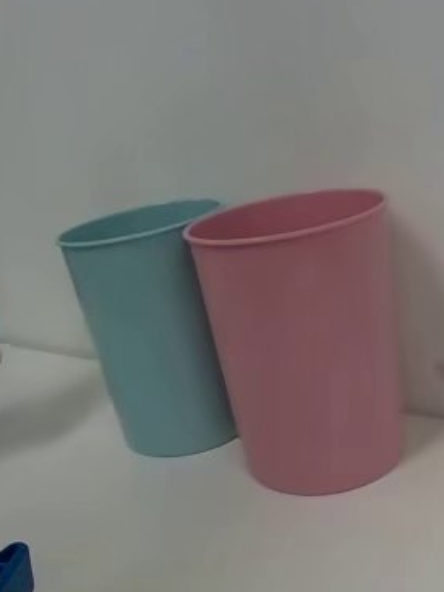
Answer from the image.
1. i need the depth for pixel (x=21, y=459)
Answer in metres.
~0.684 m.
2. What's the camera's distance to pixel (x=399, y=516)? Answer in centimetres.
~46.9 cm.
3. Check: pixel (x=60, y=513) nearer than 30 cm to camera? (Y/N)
N.
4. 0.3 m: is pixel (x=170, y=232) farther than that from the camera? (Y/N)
Y.
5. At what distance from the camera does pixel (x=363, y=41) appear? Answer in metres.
~0.525 m.
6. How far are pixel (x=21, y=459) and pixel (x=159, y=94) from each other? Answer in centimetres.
~40.9 cm.
